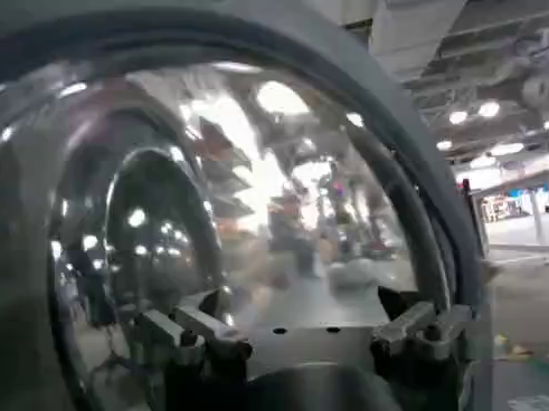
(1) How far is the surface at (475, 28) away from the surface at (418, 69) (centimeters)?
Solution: roughly 95.8 cm
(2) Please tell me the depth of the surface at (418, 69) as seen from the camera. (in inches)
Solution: roughly 233.6 in
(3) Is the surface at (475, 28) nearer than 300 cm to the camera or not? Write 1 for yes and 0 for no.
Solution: 0
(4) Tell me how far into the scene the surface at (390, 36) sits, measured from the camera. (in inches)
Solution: roughly 196.3 in
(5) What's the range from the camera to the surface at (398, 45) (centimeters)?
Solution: roughly 520.1 cm
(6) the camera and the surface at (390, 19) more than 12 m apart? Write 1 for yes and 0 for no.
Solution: 0
